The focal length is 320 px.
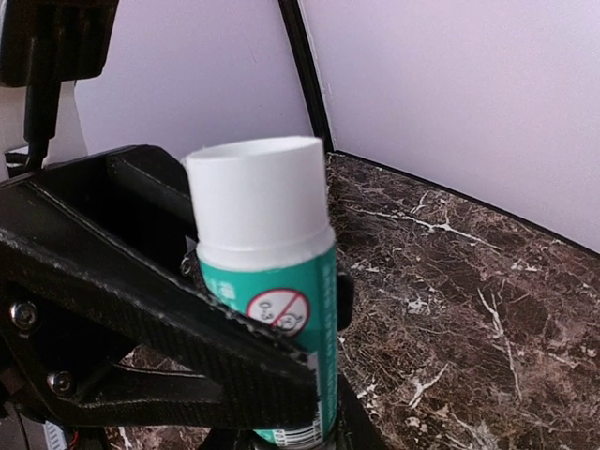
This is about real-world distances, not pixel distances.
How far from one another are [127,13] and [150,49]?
0.258ft

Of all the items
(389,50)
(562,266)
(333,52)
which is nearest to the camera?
(562,266)

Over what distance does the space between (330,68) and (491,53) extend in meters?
0.36

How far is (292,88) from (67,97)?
663 millimetres

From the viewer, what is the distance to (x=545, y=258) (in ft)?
1.27

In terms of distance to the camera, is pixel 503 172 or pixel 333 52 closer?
pixel 503 172

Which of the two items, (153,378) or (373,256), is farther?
(373,256)

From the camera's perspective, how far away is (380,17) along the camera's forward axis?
0.47m

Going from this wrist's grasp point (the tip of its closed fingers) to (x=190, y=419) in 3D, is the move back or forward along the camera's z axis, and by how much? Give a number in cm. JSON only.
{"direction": "back", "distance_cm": 3.9}

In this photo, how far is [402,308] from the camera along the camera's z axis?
410 mm

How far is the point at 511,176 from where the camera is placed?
451mm

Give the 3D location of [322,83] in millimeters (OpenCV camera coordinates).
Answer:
(71, -325, 687)

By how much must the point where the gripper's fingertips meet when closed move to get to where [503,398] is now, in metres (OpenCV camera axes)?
(0.244, 0.147, 0.182)

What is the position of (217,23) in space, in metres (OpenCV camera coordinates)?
(-0.138, -0.379, 0.513)

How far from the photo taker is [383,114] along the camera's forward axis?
60.6cm

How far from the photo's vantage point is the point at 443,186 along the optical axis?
0.58 m

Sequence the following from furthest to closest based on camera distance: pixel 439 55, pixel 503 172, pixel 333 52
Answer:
pixel 333 52, pixel 503 172, pixel 439 55

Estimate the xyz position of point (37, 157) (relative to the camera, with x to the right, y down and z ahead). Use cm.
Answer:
(-7.7, -2.1, 7.5)

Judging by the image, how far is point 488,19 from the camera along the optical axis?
33.0 centimetres

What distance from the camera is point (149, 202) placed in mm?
86

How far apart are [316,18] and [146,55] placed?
35.0 centimetres

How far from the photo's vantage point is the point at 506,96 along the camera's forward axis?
384mm

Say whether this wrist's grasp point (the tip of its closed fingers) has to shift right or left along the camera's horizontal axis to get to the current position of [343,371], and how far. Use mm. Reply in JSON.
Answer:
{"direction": "right", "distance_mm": 64}

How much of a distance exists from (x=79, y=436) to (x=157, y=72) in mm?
609

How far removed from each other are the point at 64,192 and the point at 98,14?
0.05 metres

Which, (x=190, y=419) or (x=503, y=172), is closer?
(x=190, y=419)

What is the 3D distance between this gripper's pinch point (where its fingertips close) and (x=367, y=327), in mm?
336
